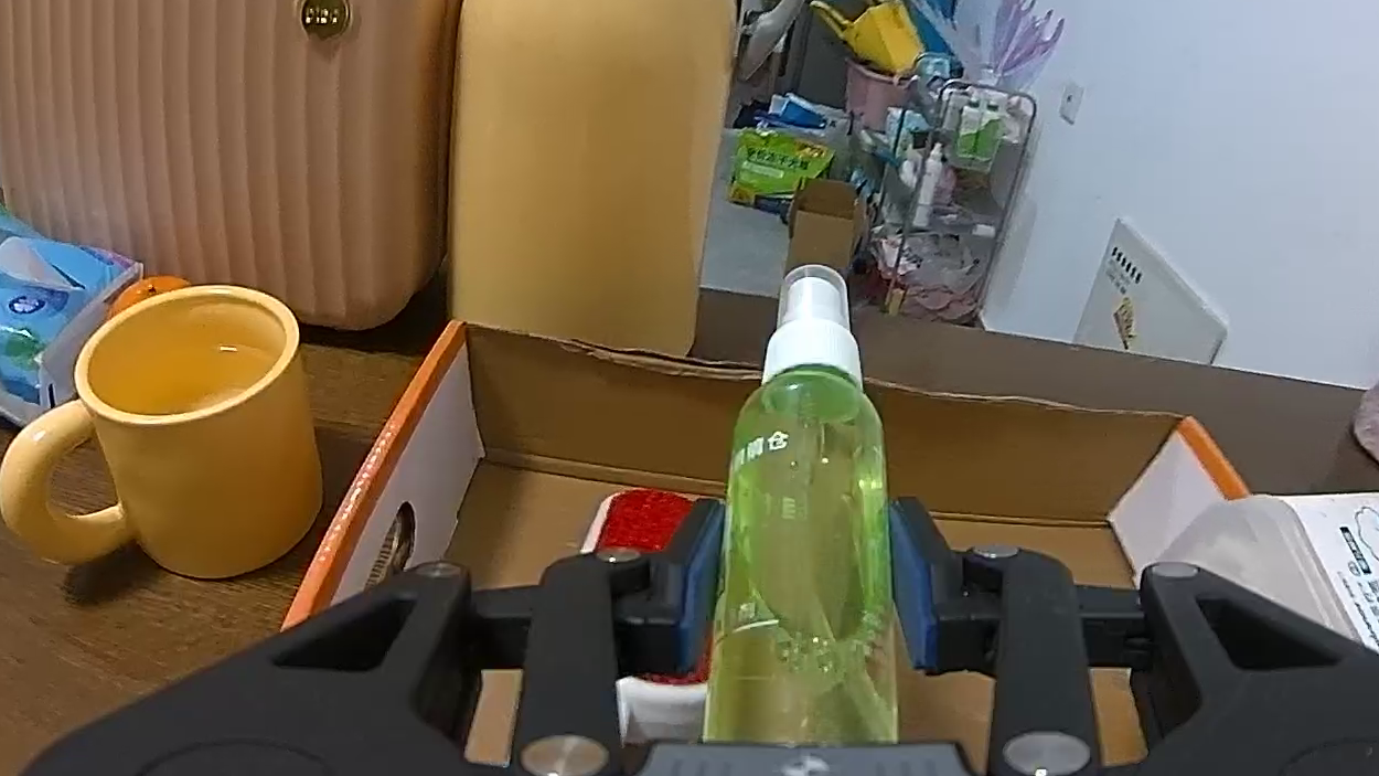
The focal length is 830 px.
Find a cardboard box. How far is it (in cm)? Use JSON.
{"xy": [826, 219], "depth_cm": 208.6}
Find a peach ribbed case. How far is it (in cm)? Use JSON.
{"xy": [178, 124], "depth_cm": 31.5}
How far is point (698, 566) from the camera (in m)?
0.115
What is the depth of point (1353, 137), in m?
0.878
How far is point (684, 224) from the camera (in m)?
0.415
